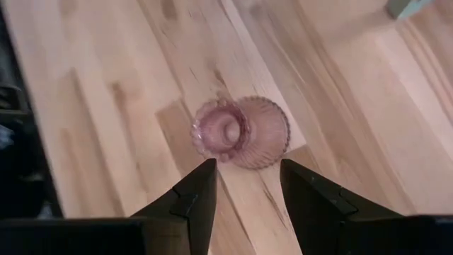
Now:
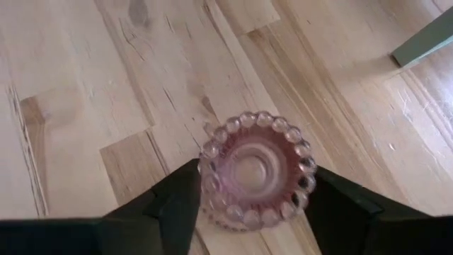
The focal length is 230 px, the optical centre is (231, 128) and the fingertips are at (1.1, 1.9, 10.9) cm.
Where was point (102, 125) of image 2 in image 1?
[155, 97]
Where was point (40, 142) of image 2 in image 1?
[124, 110]
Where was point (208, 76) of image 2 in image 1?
[219, 53]
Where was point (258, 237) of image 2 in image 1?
[258, 175]
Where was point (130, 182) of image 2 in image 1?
[174, 133]
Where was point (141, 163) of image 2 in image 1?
[179, 120]
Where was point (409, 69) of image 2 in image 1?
[407, 18]
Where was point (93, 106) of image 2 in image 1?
[148, 85]
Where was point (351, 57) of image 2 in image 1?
[343, 17]
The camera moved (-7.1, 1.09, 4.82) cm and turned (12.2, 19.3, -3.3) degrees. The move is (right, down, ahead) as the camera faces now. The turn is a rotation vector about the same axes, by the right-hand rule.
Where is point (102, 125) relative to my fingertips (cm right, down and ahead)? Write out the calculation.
Match in image 1: (155, 97)
Lens distortion: small
With the camera's turn undone = (155, 97) rotated by (-12.2, -19.3, 3.3) degrees = (56, 138)
Disparity in x = 56 - 102 = -46 px
Pixels from centre = 56 - 231 = -175 px
Depth = (focal length * move right - pixels from centre * move ahead) / disparity = (230 * (-7.1) - (-175) * 4.82) / (-46) = (-1633 - (-843.5)) / (-46) = -789.5 / (-46) = 17.2 cm
Right of the camera = (x - centre x) * depth / focal length = (102 - 231) * 17.2 / 230 = -9.6 cm
Down from the camera = (y - centre y) * depth / focal length = (125 - 128) * 17.2 / 230 = -0.2 cm
Offset = (right, down, depth) - fingertips = (-9.6, -0.2, 17.2) - (1.1, 1.9, 10.9) = (-10.7, -2.1, 6.3) cm
Between the fingers? no
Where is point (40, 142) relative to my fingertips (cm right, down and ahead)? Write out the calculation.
Match in image 1: (124, 110)
Lens distortion: small
With the camera's turn undone = (124, 110) rotated by (-12.2, -19.3, 3.3) degrees = (6, 151)
Disparity in x = 6 - 40 = -34 px
Pixels from centre = 6 - 231 = -225 px
Depth = (focal length * move right - pixels from centre * move ahead) / disparity = (230 * (-7.1) - (-225) * 4.82) / (-34) = (-1633 - (-1084.5)) / (-34) = -548.5 / (-34) = 16.1 cm
Right of the camera ~ -13.6 cm
Down from the camera ~ 0.9 cm
Offset = (right, down, depth) - fingertips = (-13.6, 0.9, 16.1) - (1.1, 1.9, 10.9) = (-14.7, -1.0, 5.2) cm
Between the fingers? no
